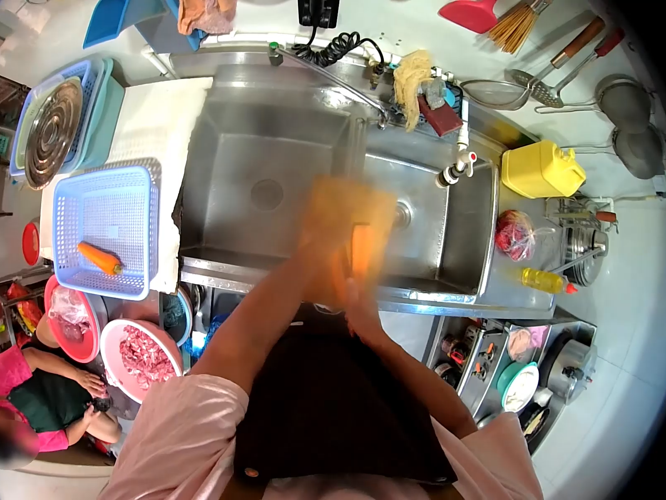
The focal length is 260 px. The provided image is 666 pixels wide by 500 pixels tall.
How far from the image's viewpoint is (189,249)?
2.671 ft

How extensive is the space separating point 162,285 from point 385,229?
622 mm

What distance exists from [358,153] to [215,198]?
54.4 centimetres

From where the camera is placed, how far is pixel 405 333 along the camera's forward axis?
59.35 inches

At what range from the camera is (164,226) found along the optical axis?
57.0 centimetres

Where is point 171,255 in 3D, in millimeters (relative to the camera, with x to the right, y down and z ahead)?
(-424, 15, 577)

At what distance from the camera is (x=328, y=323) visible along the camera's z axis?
0.547m

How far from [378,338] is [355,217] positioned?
31.3 centimetres

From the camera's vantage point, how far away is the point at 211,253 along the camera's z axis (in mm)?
845

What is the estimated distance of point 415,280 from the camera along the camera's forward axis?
39.06 inches

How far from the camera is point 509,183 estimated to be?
675 mm

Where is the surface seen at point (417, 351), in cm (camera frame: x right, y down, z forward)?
(60.1, 69.5, 160.7)

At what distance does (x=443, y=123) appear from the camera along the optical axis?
48.3 centimetres

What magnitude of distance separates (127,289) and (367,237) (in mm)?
639

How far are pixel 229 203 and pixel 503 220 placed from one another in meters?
0.946

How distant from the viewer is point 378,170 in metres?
0.962

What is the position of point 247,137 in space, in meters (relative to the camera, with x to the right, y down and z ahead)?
(-0.304, -0.416, 0.841)
